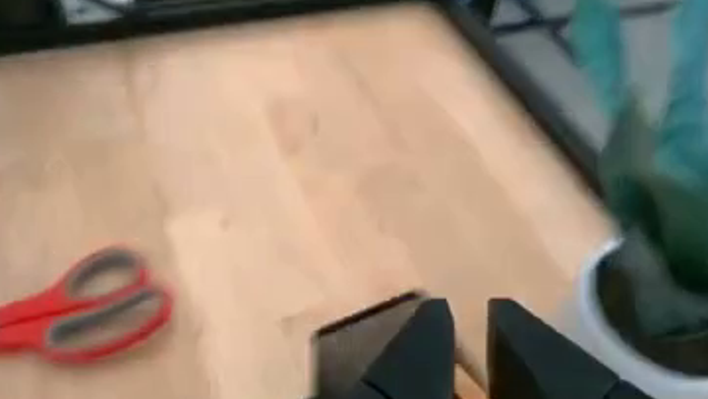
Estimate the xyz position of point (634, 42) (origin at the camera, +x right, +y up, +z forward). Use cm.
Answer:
(99.5, 55.8, 218.8)

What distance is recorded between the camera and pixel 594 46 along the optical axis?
10.54 inches

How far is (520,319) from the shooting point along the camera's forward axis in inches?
3.66

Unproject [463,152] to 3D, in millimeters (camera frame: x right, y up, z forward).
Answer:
(85, 36, 490)

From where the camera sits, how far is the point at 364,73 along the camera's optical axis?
0.55 metres

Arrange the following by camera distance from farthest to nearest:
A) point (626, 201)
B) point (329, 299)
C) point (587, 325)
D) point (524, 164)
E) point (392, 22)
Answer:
point (392, 22) > point (524, 164) > point (329, 299) > point (587, 325) > point (626, 201)

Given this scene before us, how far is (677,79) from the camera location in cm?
27.1

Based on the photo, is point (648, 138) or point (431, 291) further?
point (431, 291)

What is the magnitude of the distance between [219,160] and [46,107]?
0.14 metres

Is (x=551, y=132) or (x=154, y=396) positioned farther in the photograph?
(x=551, y=132)

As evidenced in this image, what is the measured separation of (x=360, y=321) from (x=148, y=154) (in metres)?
0.26

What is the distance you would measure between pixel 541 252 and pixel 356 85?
0.693ft

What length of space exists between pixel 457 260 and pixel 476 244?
2.1 centimetres

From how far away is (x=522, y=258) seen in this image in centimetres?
42.3

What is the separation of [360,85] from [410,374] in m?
0.47

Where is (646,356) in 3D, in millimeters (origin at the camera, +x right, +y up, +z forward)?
(146, -78, 303)

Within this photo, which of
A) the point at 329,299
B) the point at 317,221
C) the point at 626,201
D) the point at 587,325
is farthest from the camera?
the point at 317,221

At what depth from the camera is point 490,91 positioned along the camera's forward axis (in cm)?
54.4

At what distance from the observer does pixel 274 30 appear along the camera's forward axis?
575mm

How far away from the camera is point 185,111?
0.49 m

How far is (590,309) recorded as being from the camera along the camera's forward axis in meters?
0.31

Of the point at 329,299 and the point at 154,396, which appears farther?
the point at 329,299

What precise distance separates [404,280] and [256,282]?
0.303ft
